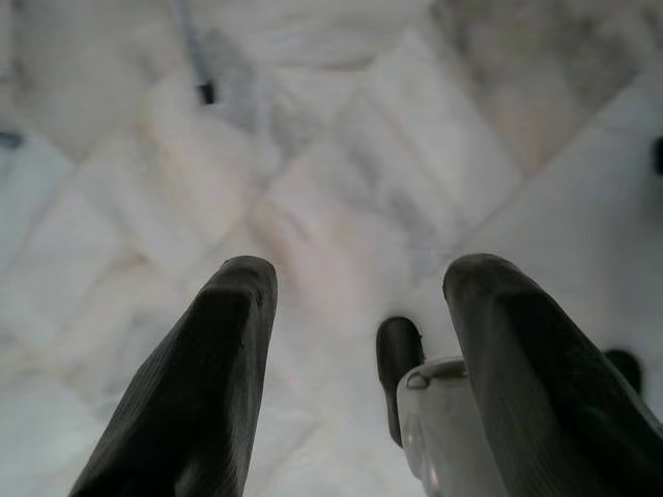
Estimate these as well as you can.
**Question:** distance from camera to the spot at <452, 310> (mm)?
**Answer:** Somewhere near 101 mm.

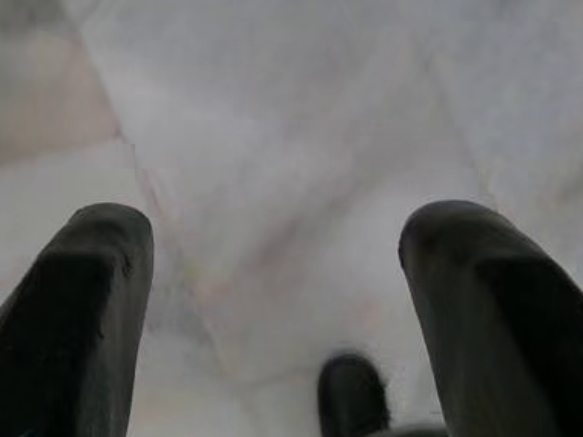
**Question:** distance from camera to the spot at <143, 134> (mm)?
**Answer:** Somewhere near 648 mm.

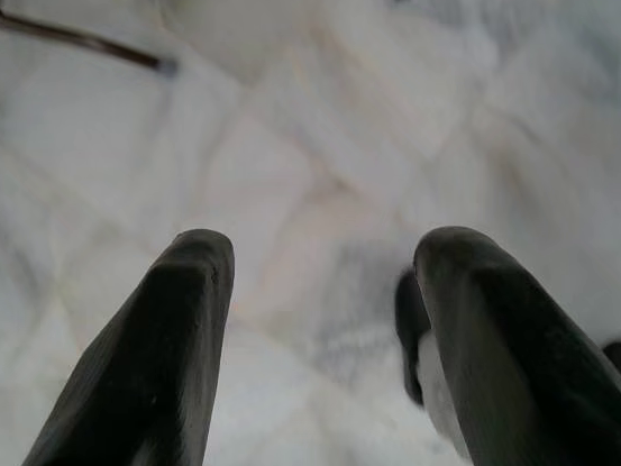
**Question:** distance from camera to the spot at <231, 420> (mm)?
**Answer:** Somewhere near 647 mm.

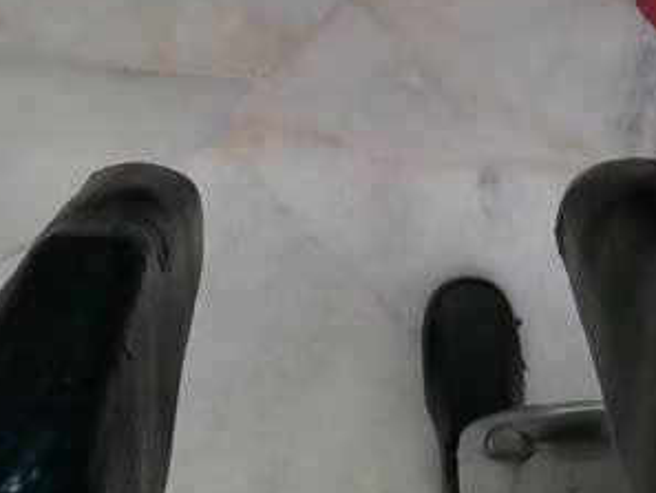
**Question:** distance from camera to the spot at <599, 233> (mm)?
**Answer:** Somewhere near 95 mm.

